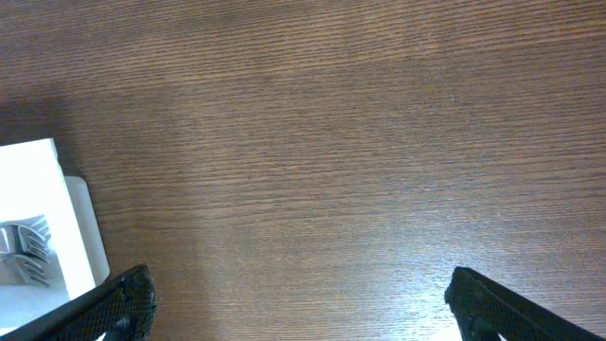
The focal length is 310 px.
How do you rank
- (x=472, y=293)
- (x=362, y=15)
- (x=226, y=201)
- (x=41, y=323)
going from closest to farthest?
(x=41, y=323) → (x=472, y=293) → (x=362, y=15) → (x=226, y=201)

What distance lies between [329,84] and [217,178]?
0.339 ft

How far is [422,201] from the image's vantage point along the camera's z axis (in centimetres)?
21.5

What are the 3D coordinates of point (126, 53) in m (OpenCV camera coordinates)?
(-0.123, -0.082, 0.216)

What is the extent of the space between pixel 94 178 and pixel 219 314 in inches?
5.55

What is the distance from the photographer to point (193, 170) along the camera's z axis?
0.224 m

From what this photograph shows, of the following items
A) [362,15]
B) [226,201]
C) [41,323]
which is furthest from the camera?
[226,201]

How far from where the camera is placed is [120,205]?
232 millimetres

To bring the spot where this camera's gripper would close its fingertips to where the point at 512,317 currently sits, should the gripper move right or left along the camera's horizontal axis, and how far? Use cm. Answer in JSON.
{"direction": "right", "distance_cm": 4.7}

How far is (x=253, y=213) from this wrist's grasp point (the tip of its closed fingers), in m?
0.135

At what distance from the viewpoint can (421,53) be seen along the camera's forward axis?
0.660 ft

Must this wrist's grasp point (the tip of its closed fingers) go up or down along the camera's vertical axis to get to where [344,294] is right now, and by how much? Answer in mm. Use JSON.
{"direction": "down", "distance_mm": 58}

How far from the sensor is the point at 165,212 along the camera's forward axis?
23.0 centimetres

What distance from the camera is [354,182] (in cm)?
21.6

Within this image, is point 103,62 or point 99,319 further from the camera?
point 103,62

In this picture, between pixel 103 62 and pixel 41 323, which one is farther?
pixel 103 62

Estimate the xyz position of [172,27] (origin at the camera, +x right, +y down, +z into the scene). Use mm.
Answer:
(-88, -98, 211)

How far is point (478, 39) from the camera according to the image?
0.197 m

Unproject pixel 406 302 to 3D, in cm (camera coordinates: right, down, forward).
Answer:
(7.9, 9.8, 22.6)

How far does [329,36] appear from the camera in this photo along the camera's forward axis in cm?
20.4

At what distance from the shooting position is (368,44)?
20.3cm

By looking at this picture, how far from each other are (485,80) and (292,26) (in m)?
0.133

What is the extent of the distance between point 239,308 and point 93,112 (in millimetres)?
183

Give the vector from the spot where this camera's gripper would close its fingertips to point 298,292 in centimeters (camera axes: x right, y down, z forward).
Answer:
(-0.1, 5.8, 13.6)

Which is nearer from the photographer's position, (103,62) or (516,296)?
(516,296)

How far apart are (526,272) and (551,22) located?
0.168 metres

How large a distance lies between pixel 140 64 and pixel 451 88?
21.5 cm
